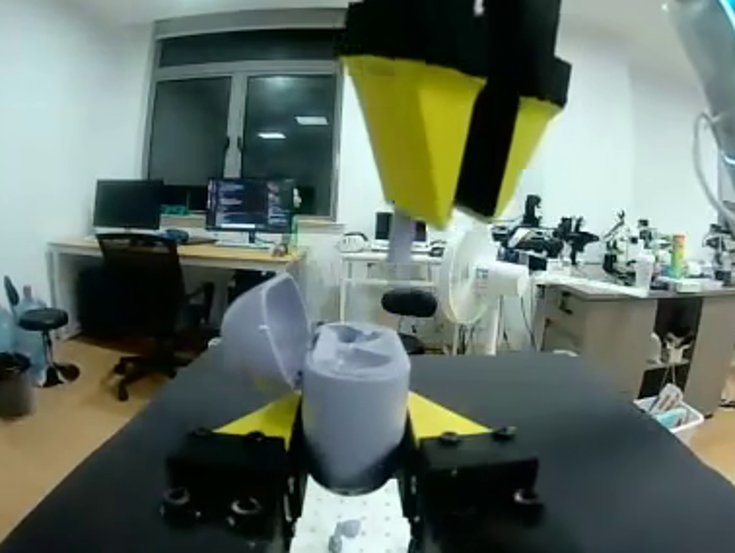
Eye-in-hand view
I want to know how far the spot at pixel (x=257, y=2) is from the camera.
7.9 feet
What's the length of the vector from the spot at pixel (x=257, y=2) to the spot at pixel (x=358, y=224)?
6.0 feet
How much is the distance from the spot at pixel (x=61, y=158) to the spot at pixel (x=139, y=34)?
4.3 feet
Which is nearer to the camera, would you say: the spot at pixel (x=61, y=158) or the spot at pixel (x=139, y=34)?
The spot at pixel (x=61, y=158)
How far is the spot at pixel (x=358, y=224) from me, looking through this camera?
9.4 feet
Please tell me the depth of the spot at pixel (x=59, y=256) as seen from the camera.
7.4 feet
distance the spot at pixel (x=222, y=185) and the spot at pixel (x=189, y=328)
3.2 feet
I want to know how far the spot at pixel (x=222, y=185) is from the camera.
8.0 feet
